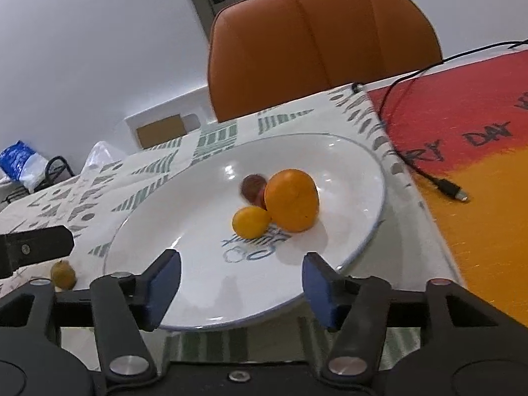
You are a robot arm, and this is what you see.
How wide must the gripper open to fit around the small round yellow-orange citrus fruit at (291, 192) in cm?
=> 3.6 centimeters
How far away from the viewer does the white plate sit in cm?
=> 23.5 centimeters
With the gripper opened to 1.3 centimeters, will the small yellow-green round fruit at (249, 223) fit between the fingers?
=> nope
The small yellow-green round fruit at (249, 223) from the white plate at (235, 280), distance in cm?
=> 4.1 centimeters
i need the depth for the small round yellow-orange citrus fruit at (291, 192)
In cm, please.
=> 23.8 centimeters
